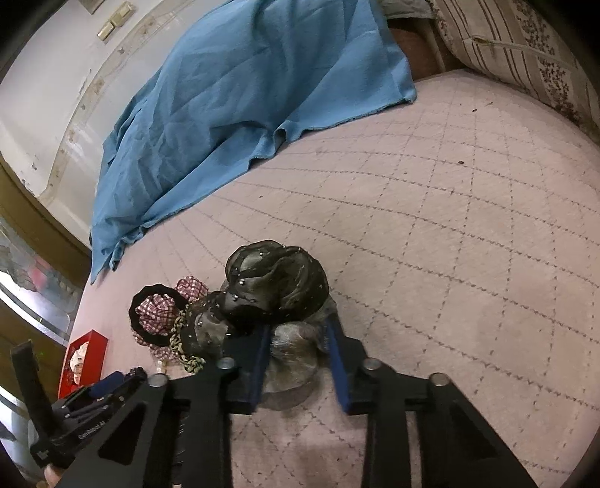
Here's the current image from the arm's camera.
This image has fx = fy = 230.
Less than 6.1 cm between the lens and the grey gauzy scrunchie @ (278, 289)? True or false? false
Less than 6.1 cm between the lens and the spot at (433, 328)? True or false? false
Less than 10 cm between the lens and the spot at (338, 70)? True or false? false
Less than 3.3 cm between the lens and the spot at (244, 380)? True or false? false
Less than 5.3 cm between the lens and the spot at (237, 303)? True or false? false
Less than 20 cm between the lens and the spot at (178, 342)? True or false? true
